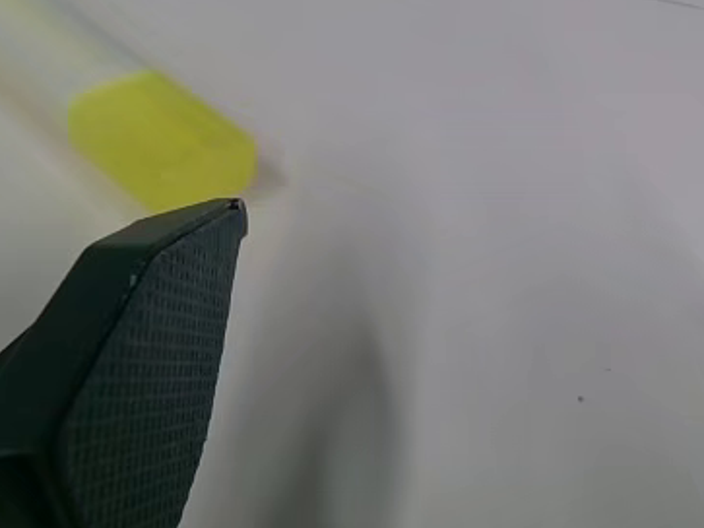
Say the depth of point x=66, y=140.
18.3 centimeters
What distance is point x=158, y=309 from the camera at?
7.7 centimeters
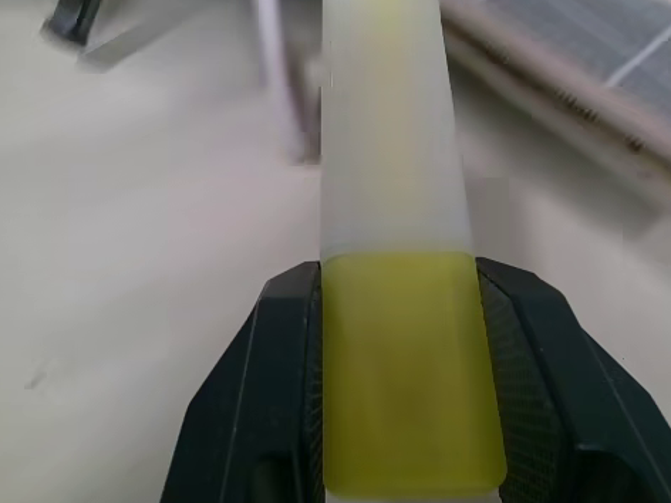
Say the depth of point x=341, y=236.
9.2 centimeters
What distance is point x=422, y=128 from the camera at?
10.4 centimeters
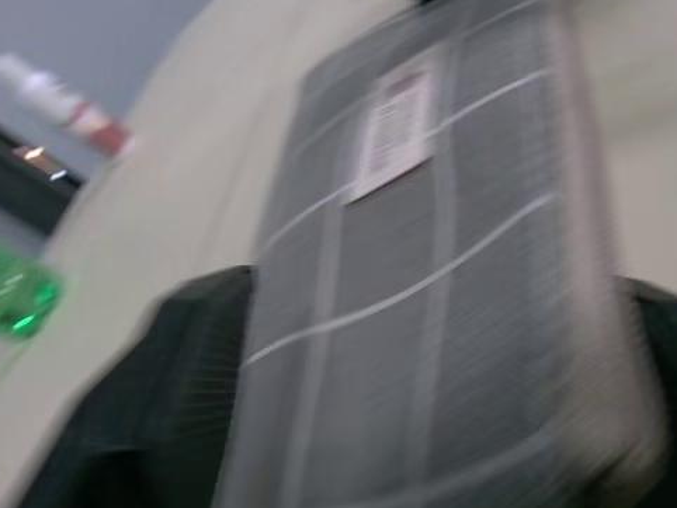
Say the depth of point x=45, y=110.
55.3 centimeters
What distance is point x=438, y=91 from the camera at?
14.8 centimeters
